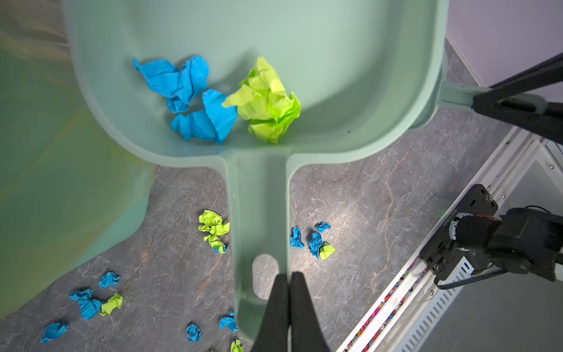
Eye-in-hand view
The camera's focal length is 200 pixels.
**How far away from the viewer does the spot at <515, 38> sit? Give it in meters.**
~0.399 m.

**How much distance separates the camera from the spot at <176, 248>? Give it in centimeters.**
~31.8 cm.

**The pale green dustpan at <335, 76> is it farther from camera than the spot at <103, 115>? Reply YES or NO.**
YES.

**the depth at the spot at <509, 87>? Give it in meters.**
~0.170 m.

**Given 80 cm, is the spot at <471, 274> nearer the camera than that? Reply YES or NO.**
YES.

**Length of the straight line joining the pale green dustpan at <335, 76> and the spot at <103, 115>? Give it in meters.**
~0.117 m.

